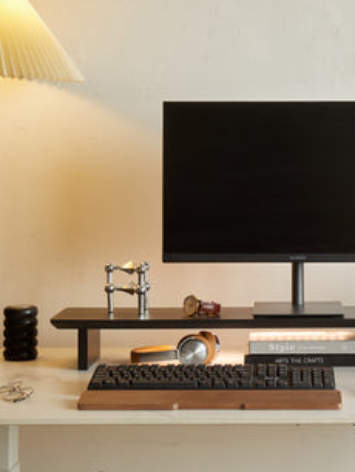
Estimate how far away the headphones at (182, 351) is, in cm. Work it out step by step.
Edges: (131, 350), (219, 349)
Physical span ≈ 20.8 cm
Span in the image = √((219 - 131)² + (350 - 349)²) = 88 px
Focal length ≈ 910 px
Distance = focal length × physical span / span in the image = 910 × 20.8 / 88 = 215.1 cm
